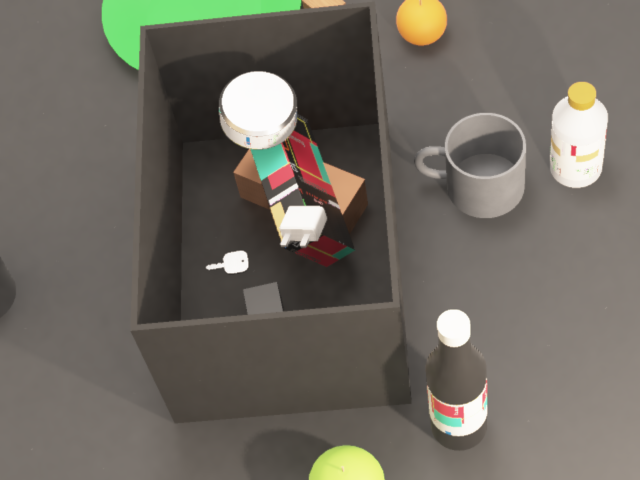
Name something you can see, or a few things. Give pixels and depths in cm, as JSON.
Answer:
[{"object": "mug", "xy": [483, 157], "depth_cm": 167.1}, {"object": "plug", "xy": [302, 225], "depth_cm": 146.6}]

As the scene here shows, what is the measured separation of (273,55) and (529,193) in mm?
339

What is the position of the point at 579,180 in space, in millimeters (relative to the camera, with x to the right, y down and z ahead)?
(300, -69, 1628)

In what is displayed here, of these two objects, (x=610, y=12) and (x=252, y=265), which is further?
(x=610, y=12)

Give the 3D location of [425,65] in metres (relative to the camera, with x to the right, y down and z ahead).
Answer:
(0.132, -0.218, 1.757)

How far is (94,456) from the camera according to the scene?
5.015 ft

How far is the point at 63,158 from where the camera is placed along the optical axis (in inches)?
68.57

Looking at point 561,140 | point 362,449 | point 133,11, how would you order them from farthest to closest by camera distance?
point 133,11 > point 561,140 > point 362,449

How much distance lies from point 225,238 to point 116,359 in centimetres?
19.2

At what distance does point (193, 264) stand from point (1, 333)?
0.769 ft

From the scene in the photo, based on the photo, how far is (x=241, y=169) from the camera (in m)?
1.636

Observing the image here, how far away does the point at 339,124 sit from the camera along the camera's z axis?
171.2cm

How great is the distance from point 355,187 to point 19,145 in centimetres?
44.8

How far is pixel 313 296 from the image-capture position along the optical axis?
5.246 ft

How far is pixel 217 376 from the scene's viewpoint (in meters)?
1.444

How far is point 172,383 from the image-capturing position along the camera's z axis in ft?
4.769

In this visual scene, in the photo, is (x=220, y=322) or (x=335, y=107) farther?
(x=335, y=107)

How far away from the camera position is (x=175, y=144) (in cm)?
167.5
